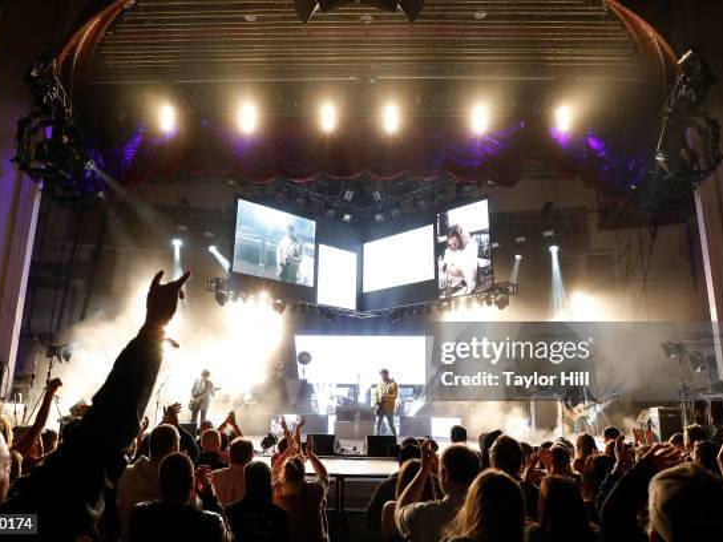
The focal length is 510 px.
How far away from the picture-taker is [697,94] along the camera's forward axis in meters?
5.77

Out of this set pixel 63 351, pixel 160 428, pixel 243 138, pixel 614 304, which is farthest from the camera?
pixel 614 304

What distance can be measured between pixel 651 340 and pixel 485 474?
38.3ft

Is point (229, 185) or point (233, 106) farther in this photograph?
point (229, 185)

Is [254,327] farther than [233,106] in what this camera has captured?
Yes

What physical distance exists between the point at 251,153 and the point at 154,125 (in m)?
1.45

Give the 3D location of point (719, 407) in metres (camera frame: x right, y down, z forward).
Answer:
(4.90, 1.86, 7.00)

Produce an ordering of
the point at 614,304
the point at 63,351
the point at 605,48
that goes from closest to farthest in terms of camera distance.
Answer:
1. the point at 605,48
2. the point at 63,351
3. the point at 614,304

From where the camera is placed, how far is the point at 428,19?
6235mm

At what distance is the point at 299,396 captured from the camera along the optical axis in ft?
43.4

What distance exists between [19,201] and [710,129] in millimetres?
9615

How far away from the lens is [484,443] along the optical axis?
422cm

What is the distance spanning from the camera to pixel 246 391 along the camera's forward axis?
13.3 meters

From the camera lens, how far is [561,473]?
3.25 meters

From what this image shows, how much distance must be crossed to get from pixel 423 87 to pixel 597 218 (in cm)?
766

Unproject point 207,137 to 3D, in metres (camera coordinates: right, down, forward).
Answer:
(-2.35, -2.04, 7.67)

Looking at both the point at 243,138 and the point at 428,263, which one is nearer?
the point at 243,138

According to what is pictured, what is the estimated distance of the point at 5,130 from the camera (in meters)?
7.23

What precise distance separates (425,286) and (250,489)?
10541mm

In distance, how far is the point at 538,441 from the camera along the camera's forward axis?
441 inches

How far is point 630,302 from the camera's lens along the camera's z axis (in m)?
12.0

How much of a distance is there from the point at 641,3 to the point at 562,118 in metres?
1.75

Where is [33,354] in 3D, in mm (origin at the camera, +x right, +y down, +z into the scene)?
(-7548, 1913, 11494)
